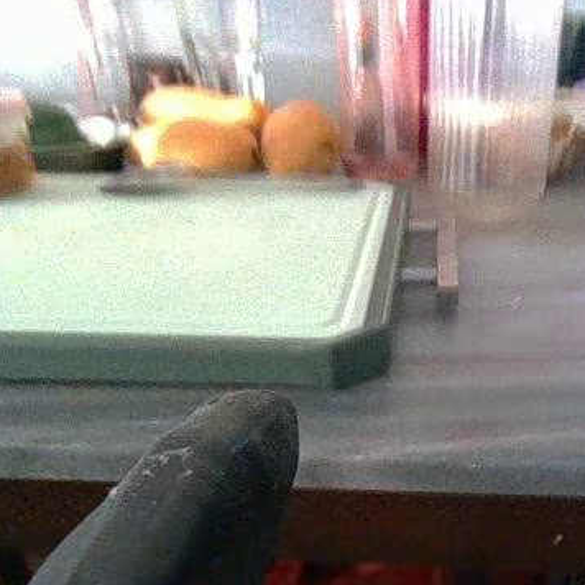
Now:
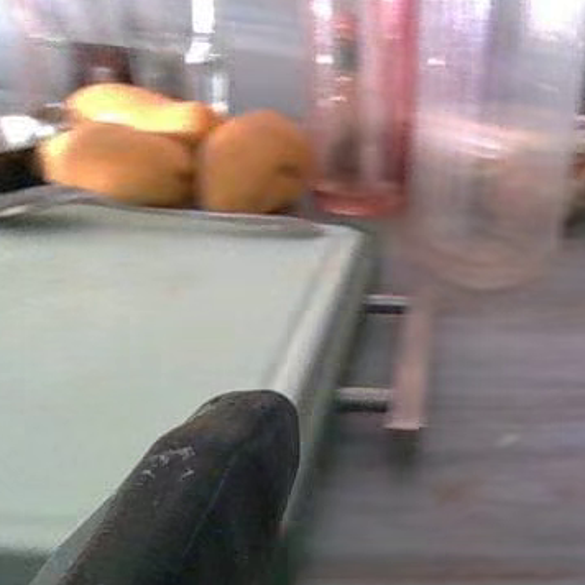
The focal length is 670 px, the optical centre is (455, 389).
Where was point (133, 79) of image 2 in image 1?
[194, 81]
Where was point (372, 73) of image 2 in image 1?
[386, 68]
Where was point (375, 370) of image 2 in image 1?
[423, 262]
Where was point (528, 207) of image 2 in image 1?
[521, 158]
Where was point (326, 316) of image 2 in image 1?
[382, 234]
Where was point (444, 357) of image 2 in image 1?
[467, 262]
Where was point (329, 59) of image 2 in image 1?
[352, 59]
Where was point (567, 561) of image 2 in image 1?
[559, 355]
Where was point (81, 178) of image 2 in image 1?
[172, 158]
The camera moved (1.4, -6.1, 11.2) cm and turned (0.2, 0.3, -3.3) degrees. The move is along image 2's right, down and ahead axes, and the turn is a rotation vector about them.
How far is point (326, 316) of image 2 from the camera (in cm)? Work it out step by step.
Same point in image 1: (382, 234)
Lens distortion: small
With the camera's turn undone = (382, 234) rotated by (-0.2, -0.3, 3.3) degrees = (387, 232)
Shift in y = 232 - 316 = -84 px
Pixels from centre = 232 - 389 = -157 px
Depth = (focal length * move down - pixels from centre * move ahead) / shift = (670 * (-6.1) - (-157) * 11.2) / (-84) = (-4087 - (-1758.4)) / (-84) = -2328.6 / (-84) = 27.7 cm
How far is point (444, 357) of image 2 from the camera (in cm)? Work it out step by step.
Same point in image 1: (467, 262)
Lens distortion: small
With the camera's turn undone = (467, 262) rotated by (-0.2, -0.3, 3.3) degrees = (471, 265)
Shift in y = 265 - 357 = -92 px
Pixels from centre = 265 - 389 = -124 px
Depth = (focal length * move down - pixels from centre * move ahead) / shift = (670 * (-6.1) - (-124) * 11.2) / (-92) = (-4087 - (-1388.8)) / (-92) = -2698.2 / (-92) = 29.3 cm
